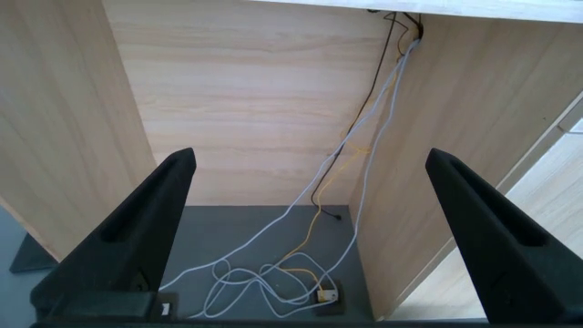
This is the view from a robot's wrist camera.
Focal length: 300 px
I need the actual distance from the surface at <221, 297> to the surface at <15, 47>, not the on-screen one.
approx. 0.807 meters
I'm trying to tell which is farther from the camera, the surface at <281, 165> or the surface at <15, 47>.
the surface at <281, 165>
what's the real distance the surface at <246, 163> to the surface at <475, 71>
approx. 0.698 meters
